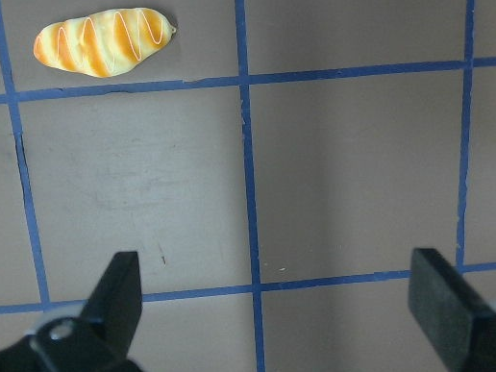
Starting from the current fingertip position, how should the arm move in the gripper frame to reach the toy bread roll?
The toy bread roll is 150 millimetres to the left, 84 millimetres up and 282 millimetres forward.
